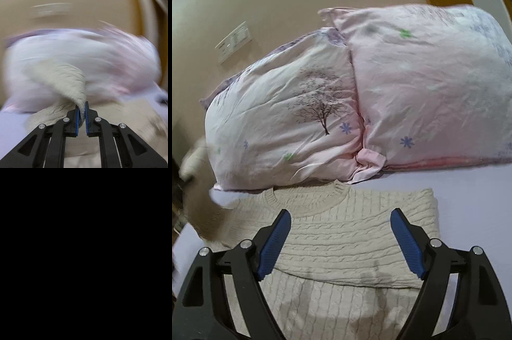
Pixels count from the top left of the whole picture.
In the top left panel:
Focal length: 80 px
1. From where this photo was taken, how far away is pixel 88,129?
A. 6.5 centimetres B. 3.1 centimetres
A
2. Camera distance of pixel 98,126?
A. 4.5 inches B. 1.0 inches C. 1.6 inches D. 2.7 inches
D
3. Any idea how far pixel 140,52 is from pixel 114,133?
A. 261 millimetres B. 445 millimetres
B
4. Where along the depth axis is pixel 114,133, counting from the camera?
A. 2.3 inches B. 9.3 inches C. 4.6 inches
A
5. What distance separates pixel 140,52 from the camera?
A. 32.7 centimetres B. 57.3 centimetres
A
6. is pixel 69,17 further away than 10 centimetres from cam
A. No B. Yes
B
